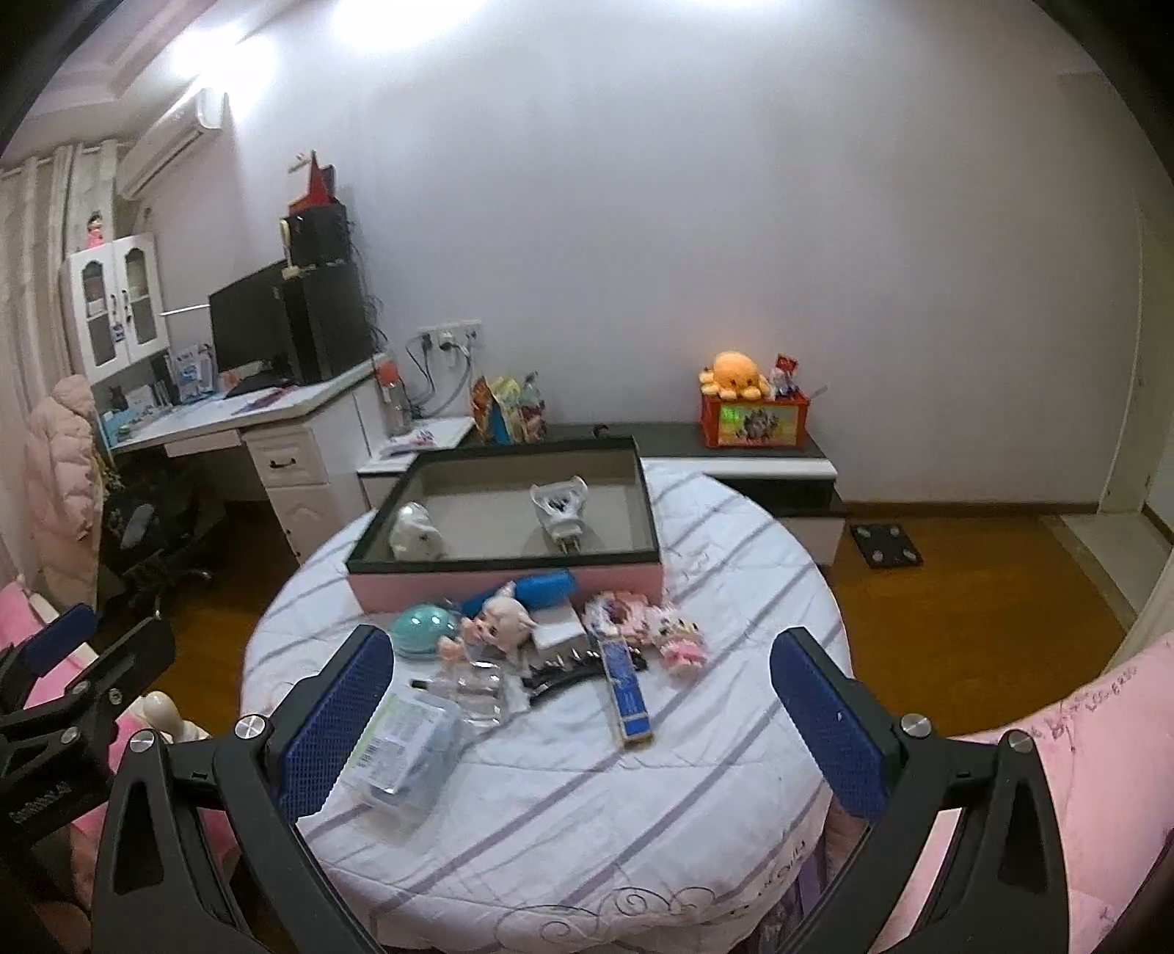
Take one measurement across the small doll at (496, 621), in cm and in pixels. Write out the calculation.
Actual size: about 4.2 cm
Edges: (483, 606), (519, 648)
Size in pixels = sqrt((519 - 483)^2 + (648 - 606)^2) = 55 px
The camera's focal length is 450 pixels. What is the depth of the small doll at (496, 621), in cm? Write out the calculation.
Depth = focal length * actual size / size in pixels = 450 * 4.2 / 55 = 34.4 cm
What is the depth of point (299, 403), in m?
1.069
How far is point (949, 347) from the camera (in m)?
1.192
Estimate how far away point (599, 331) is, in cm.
140.0
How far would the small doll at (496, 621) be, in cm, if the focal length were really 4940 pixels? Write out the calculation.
Depth = focal length * actual size / size in pixels = 4940 * 4.2 / 55 = 377.2 cm
